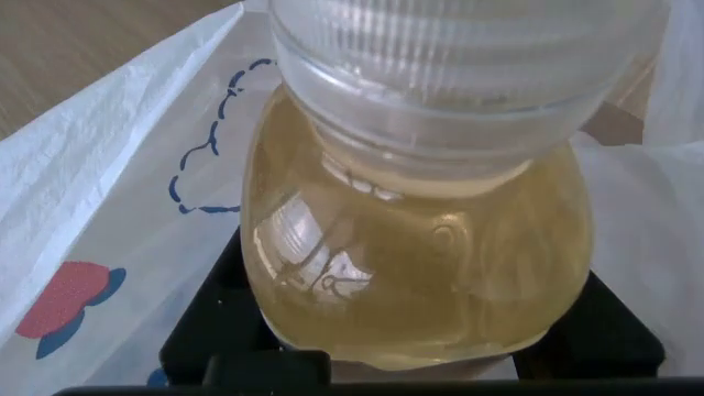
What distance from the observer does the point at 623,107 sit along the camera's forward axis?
18.0 cm

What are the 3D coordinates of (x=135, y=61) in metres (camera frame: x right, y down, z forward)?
(-0.122, -0.076, 0.202)

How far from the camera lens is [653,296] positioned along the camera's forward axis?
148 mm

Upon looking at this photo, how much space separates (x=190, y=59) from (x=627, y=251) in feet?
0.80

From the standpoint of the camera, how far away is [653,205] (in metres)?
0.17

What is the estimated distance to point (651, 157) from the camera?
0.18m

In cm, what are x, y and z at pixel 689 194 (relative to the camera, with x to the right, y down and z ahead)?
(16.0, 0.0, 16.8)

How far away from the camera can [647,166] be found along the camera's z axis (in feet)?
0.58

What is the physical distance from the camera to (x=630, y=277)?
0.501ft

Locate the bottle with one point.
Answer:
(418, 253)

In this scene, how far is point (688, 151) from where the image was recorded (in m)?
0.17

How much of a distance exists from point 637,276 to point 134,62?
0.900ft

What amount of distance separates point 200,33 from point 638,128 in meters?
0.25

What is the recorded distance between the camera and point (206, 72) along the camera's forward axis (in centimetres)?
19.8
